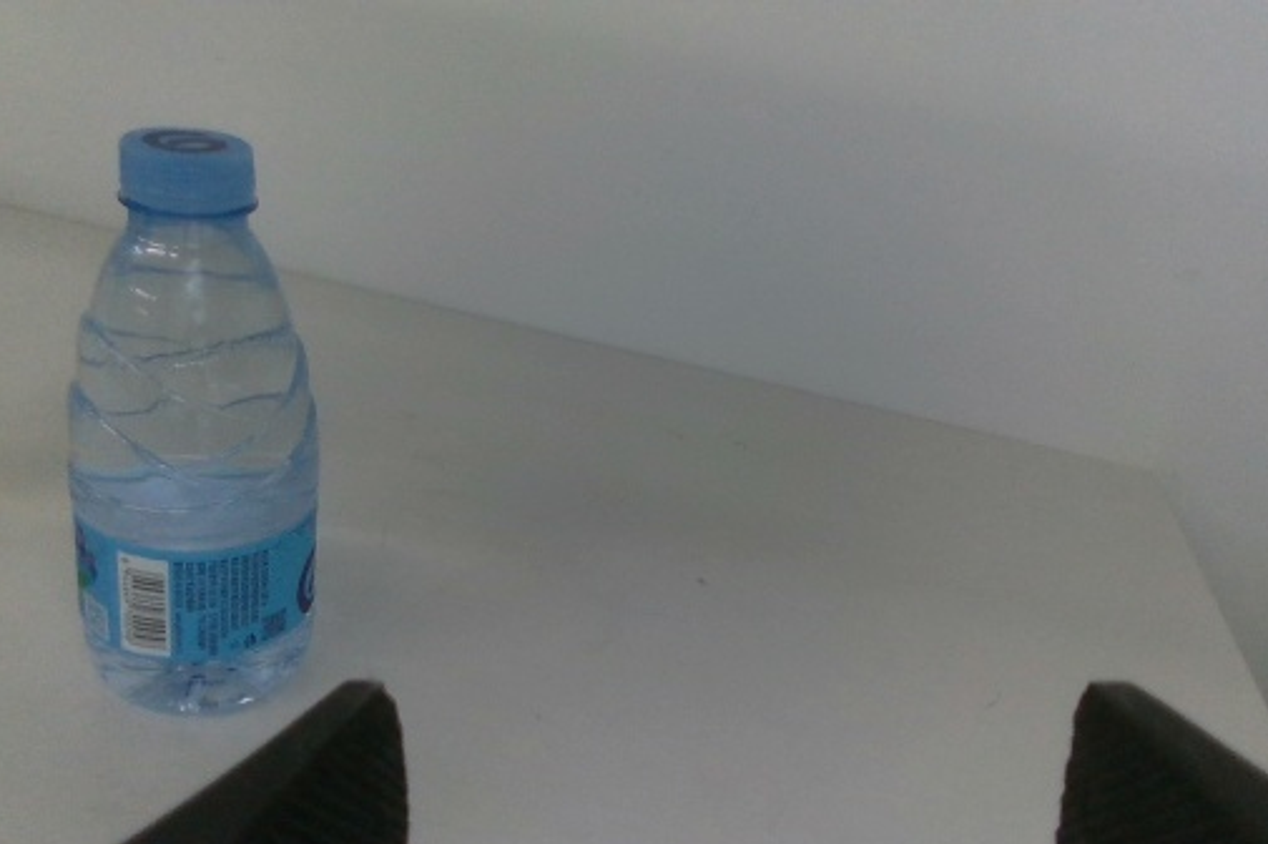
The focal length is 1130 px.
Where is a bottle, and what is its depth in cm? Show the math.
Location: (194, 448)
Endpoints: (183, 128), (202, 713)
Apparent size = √((202 − 183)² + (713 − 128)²) = 585 px
Real size ≈ 16.8 cm
Distance from the camera = focal length × real size ÷ apparent size = 1130 × 16.8 ÷ 585 = 32.5 cm
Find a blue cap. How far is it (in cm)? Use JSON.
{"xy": [184, 164], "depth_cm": 28.2}
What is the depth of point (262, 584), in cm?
33.1
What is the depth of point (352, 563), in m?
0.423
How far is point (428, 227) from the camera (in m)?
0.644
